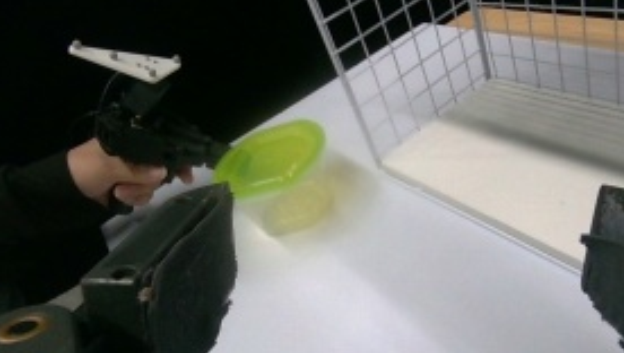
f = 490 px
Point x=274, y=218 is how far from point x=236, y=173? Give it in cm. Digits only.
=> 5.2
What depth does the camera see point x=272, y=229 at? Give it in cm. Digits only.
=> 44.6
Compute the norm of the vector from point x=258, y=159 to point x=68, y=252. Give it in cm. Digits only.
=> 116.5
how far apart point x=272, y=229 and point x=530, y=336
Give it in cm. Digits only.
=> 24.3
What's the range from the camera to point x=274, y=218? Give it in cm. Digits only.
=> 44.1
